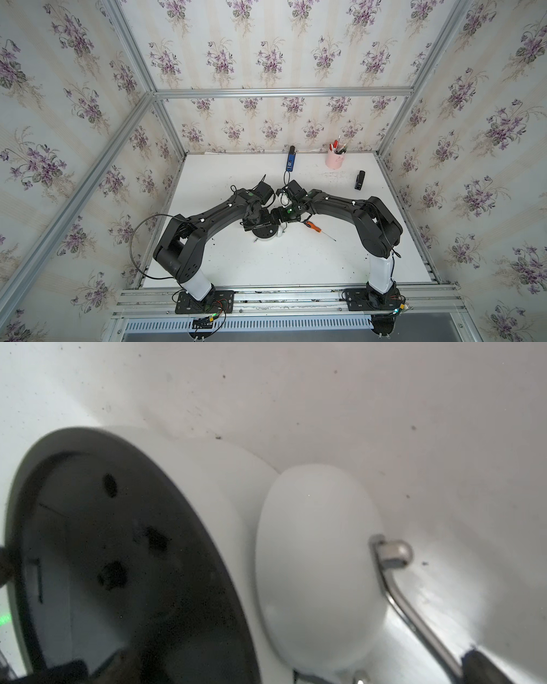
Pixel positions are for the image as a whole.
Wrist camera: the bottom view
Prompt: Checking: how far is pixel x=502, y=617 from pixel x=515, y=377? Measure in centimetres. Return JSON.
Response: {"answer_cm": 6.0}

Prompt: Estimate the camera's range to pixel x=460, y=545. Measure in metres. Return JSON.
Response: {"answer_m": 0.102}

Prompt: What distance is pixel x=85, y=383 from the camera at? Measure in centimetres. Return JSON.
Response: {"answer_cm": 17.7}

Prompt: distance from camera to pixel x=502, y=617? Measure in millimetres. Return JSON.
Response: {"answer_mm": 101}

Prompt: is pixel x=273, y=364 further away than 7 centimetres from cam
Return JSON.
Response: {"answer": true}

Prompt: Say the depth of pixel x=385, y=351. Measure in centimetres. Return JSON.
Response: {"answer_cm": 9.8}

